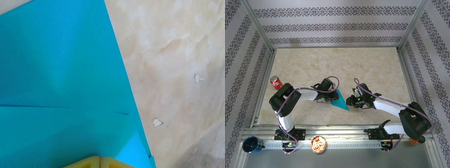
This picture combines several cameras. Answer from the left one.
Shift needed to aim at the paper @ <42, 98>, excluding any forward motion?
A. left by 0.8 inches and up by 1.6 inches
B. right by 0.8 inches and up by 1.6 inches
C. right by 0.8 inches and down by 1.6 inches
D. left by 0.8 inches and down by 1.6 inches
=> A
